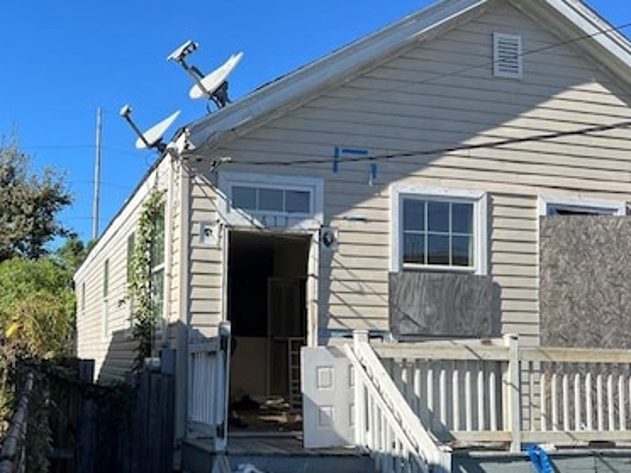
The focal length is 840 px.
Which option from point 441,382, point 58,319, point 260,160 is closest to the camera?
point 441,382

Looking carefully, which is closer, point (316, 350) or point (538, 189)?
point (316, 350)

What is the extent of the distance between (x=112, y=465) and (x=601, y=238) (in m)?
5.91

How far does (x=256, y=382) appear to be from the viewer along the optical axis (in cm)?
1172

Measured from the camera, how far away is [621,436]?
7.77 m

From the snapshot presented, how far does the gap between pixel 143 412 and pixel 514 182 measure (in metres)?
4.88

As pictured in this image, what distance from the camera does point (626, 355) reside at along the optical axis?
7799 millimetres

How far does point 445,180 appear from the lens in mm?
9523

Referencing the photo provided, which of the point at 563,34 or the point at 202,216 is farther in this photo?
the point at 563,34

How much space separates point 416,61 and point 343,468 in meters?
4.75

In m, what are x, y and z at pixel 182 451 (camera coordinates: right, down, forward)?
(-1.31, 2.12, 8.13)

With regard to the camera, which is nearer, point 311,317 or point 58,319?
point 311,317

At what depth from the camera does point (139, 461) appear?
8.07m

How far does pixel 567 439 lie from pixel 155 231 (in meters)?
5.01

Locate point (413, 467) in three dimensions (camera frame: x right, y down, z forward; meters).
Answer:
(0.72, 1.72, 6.31)

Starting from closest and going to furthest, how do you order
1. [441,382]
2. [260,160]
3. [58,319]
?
[441,382] → [260,160] → [58,319]

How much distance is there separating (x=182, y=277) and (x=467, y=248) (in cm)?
326

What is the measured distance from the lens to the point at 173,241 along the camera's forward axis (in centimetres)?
859

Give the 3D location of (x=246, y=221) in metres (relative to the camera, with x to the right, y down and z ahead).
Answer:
(-0.71, -0.16, 8.65)

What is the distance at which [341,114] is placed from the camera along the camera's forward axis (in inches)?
363

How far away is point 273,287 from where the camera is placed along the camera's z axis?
11.8 metres

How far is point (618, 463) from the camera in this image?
774cm

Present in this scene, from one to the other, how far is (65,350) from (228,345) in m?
14.2
